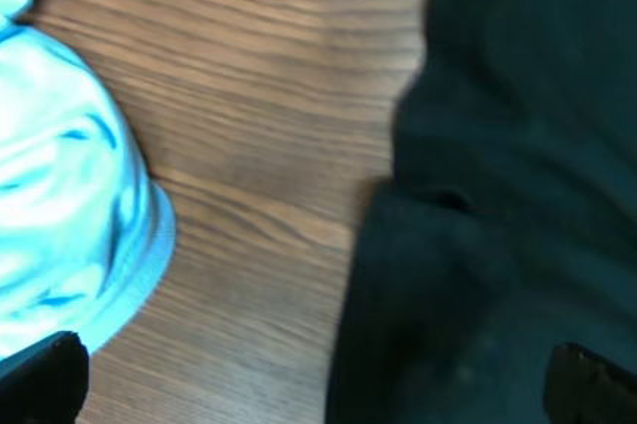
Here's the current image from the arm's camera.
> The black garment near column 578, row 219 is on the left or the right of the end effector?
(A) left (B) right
(B)
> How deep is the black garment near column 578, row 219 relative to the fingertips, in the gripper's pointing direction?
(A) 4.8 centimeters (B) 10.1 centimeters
(B)
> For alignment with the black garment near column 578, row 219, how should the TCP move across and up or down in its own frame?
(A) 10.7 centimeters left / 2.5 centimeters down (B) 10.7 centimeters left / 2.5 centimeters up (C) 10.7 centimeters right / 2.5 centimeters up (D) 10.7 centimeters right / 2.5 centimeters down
(D)
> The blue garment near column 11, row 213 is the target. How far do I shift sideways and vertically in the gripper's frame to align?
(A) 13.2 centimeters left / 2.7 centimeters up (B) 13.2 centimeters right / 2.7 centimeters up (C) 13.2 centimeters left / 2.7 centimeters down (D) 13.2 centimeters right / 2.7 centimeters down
(C)
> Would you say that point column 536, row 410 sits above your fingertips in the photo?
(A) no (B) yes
(A)
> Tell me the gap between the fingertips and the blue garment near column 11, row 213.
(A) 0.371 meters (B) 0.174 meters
(B)
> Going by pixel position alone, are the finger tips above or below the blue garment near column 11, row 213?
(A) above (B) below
(B)
